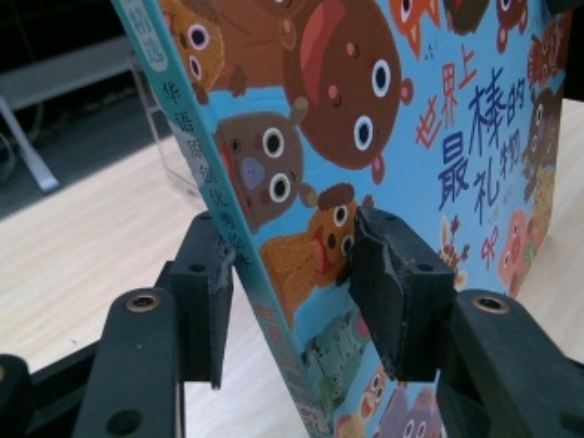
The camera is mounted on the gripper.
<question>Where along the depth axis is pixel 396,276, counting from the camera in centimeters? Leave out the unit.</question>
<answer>7.9</answer>
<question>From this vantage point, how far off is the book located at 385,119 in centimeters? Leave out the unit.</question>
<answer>11.2</answer>
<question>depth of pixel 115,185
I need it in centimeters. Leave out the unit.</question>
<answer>43.3</answer>
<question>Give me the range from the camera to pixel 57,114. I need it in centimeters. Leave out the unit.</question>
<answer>217.2</answer>
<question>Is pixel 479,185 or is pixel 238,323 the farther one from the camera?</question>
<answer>pixel 238,323</answer>
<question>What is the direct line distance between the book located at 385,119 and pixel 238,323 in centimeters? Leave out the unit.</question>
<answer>20.9</answer>
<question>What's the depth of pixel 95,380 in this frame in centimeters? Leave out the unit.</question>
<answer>5.0</answer>
